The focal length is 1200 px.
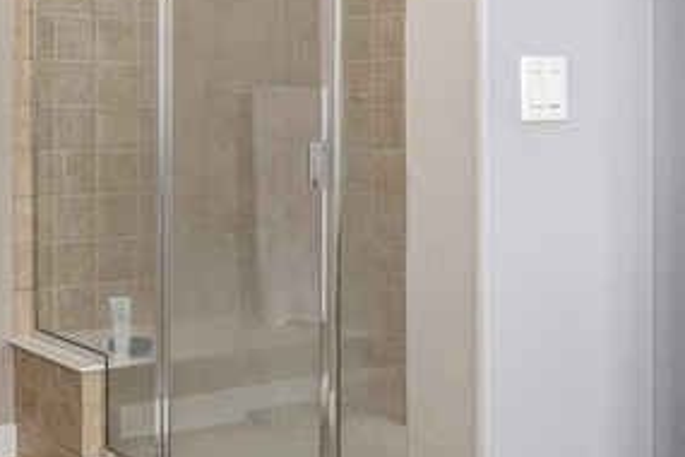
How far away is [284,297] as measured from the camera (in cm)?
271

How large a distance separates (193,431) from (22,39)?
1.41 m

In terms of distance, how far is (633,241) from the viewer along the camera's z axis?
2.33m

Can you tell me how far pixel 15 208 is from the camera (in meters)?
3.72

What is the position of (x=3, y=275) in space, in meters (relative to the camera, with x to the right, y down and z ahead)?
(-1.06, 0.15, 3.72)

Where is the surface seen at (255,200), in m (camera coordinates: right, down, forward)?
(-0.20, -0.07, 2.81)

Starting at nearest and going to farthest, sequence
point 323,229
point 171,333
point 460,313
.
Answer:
point 460,313 < point 323,229 < point 171,333

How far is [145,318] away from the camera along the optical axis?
10.6ft

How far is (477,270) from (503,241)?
0.24ft

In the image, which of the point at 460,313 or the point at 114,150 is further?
the point at 114,150

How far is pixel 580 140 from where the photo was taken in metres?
2.22

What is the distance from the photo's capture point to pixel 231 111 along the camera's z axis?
2892mm

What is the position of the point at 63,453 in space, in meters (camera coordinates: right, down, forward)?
(-0.80, 0.65, 3.49)

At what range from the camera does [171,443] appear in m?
3.14

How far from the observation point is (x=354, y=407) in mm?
2511

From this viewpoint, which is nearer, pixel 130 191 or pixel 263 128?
pixel 263 128

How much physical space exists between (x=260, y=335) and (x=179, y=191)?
52 cm

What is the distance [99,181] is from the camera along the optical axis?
3.44 metres

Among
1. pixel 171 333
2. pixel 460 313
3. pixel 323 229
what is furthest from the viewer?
pixel 171 333

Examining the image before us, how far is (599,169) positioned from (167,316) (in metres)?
1.34

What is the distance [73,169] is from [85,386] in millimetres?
638

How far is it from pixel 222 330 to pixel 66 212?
2.92ft
